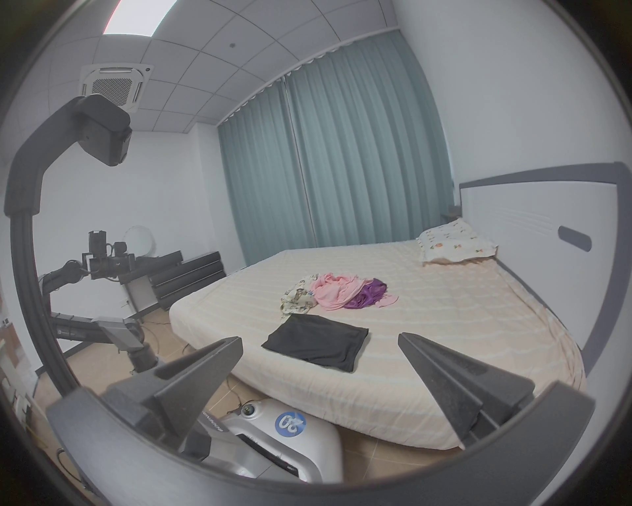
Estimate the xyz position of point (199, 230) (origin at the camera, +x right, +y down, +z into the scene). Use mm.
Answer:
(-2137, -427, 2757)

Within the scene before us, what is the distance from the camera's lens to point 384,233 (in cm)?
187.5

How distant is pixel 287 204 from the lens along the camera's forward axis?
236.0cm

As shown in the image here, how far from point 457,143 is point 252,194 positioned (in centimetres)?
273.5

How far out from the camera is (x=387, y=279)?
837 mm

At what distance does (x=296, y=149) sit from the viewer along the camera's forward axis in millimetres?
2025

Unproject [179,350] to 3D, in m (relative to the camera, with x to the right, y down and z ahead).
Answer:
(-1.181, 0.831, 1.106)

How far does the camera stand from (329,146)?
1834 millimetres

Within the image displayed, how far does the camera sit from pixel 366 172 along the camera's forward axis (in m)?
1.755

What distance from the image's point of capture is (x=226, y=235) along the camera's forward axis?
2838 mm

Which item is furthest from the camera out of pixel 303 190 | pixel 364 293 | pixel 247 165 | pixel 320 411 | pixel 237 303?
pixel 247 165

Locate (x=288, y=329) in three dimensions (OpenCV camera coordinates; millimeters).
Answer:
(-100, 276, 585)

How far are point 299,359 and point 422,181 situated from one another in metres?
1.902

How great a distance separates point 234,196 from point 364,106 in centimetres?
248.8

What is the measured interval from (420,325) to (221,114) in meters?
3.805

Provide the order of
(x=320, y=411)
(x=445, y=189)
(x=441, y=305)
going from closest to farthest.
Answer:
(x=320, y=411), (x=441, y=305), (x=445, y=189)

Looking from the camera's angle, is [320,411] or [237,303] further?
[237,303]

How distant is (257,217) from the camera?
106.25 inches

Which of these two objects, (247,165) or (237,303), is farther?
(247,165)

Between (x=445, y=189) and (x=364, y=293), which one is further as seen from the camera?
(x=445, y=189)

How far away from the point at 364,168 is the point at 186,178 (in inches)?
119.09

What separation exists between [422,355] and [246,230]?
124.44 inches

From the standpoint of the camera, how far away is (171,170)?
2.247 m
